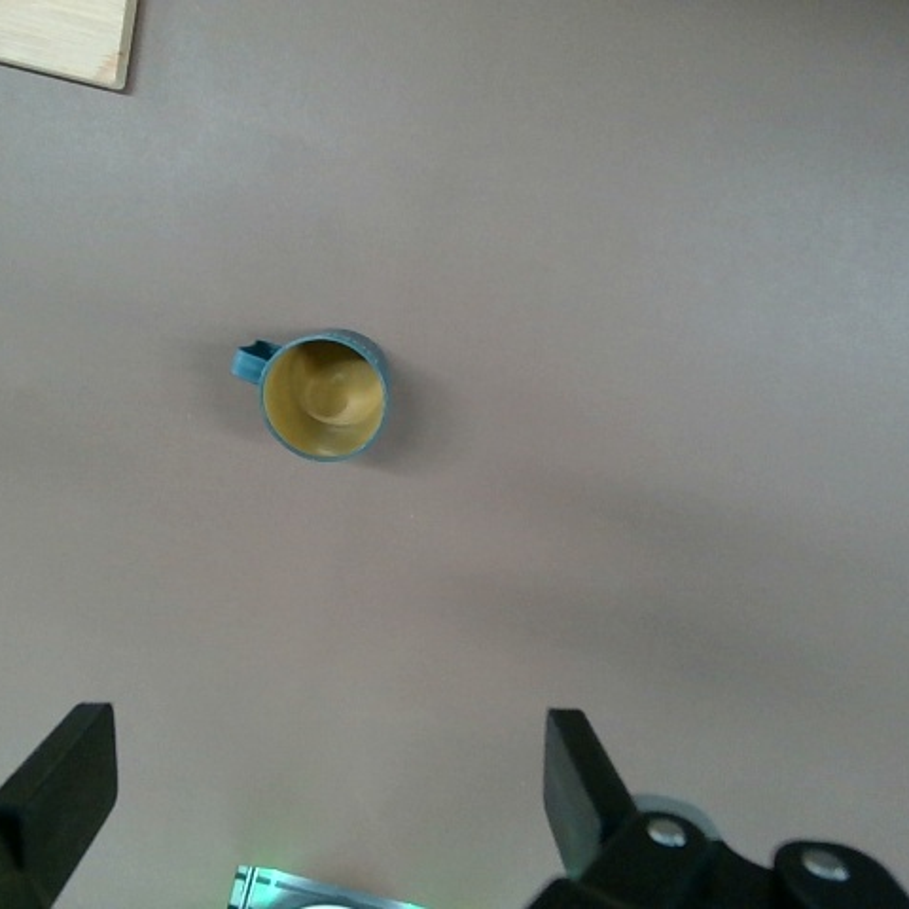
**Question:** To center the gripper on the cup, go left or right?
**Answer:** left

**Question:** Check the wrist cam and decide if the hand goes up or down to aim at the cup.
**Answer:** up

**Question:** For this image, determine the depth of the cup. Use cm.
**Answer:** 56.2 centimetres

